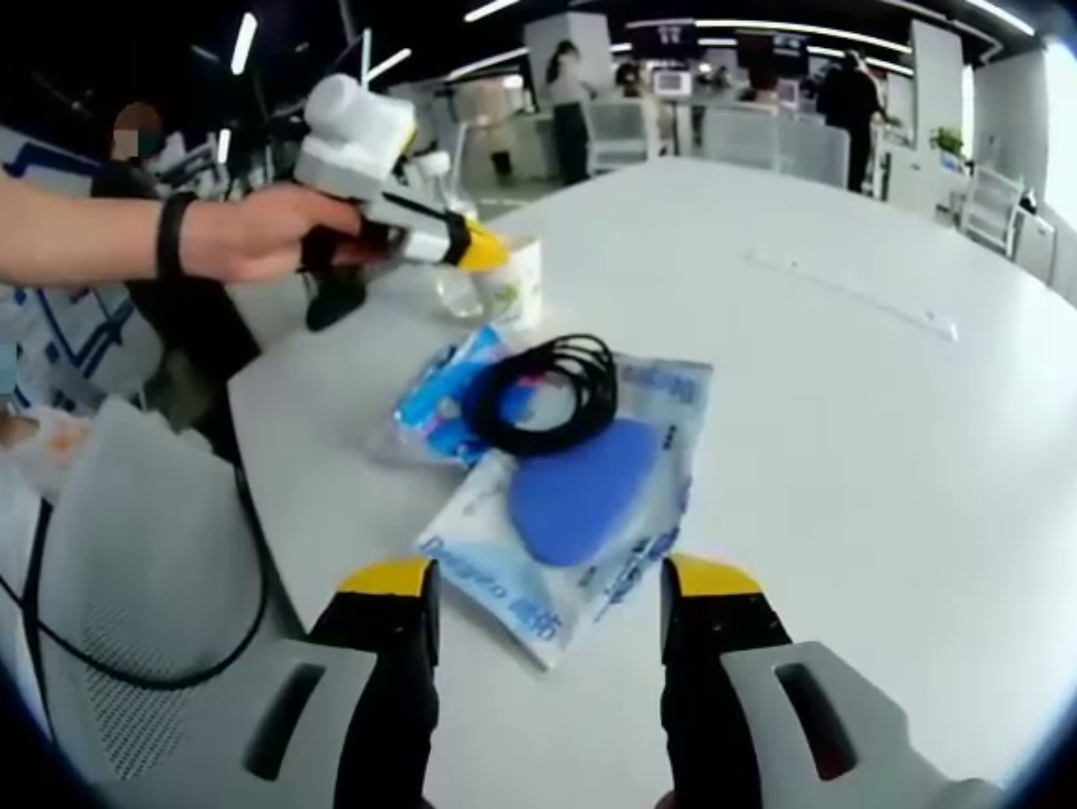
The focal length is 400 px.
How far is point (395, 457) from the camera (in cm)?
26.2
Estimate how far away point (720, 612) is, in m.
0.073
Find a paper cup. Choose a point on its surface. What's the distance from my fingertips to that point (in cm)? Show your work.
Where the fingertips would meet: pixel (570, 544), depth ≈ 12.8 cm
Paper cup: pixel (511, 287), depth ≈ 34.1 cm
Ahead = object depth - fingertip depth = 34.1 - 12.8 = 21.3 cm
Right of the fingertips ≈ -3.5 cm
Down from the fingertips ≈ -14.0 cm
Total distance = √(ahead² + right² + down²) = √(21.3² + (-3.5)² + (-14.0)²) = 25.7 cm
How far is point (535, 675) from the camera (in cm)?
15.6
